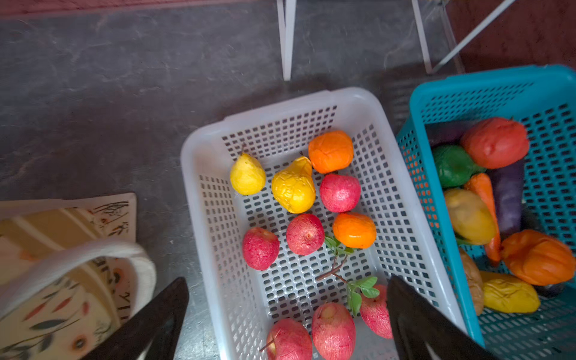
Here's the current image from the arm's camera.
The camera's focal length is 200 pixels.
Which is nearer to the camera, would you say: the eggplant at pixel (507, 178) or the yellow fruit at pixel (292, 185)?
The yellow fruit.
